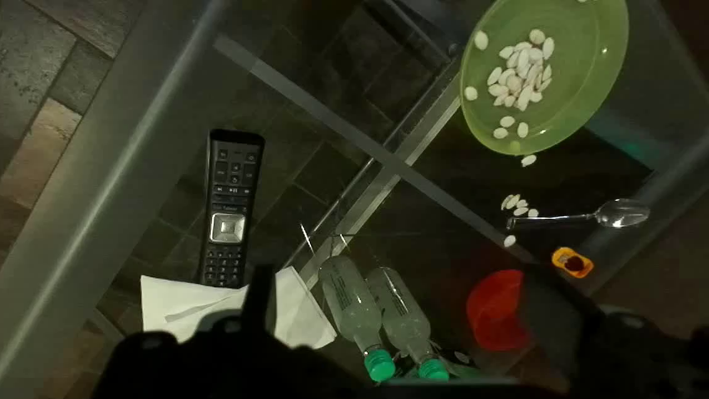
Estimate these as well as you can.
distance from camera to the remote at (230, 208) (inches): 17.8
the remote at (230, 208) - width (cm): 4.6
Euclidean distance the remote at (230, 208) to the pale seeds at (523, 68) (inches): 13.1
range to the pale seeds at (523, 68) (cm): 47.0
